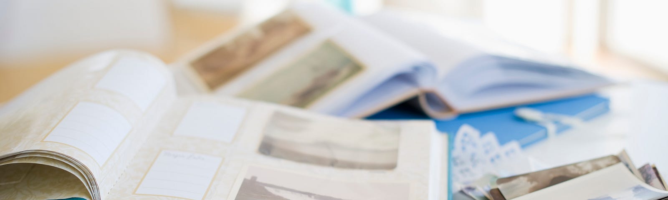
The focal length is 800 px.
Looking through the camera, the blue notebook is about 0.951 meters away.
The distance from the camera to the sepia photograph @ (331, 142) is 0.794 meters.
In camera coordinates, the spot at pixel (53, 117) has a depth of 0.699 meters.
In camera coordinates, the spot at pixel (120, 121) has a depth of 0.731 meters.
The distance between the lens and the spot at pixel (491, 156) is 0.821 meters.
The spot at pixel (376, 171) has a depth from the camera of 0.738 meters.
